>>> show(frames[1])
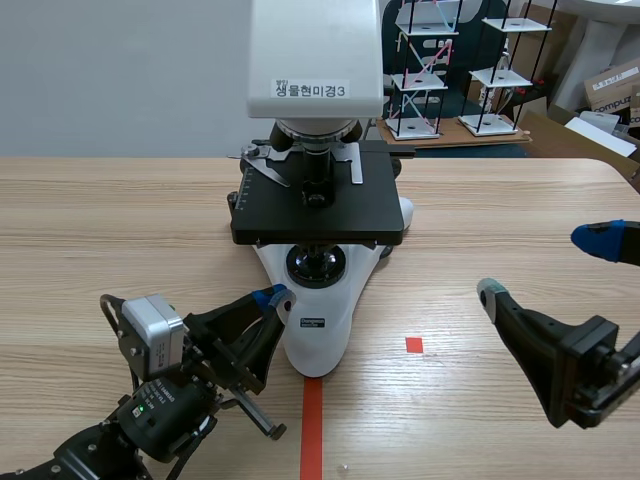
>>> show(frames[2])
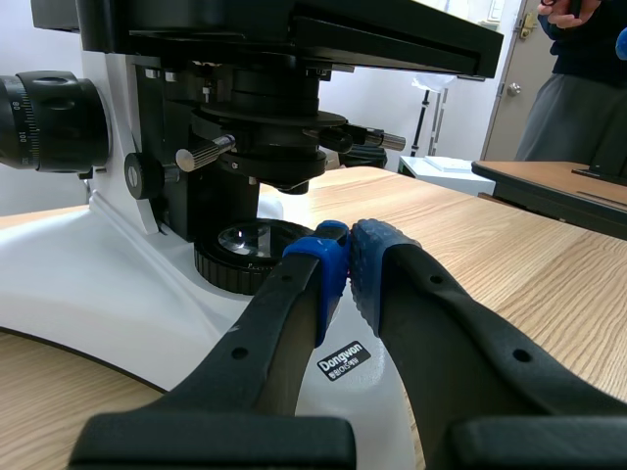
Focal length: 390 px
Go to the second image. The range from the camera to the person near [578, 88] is 96.0 cm.
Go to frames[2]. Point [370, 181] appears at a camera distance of 67.0 cm.
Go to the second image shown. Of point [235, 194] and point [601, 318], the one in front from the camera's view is point [235, 194].
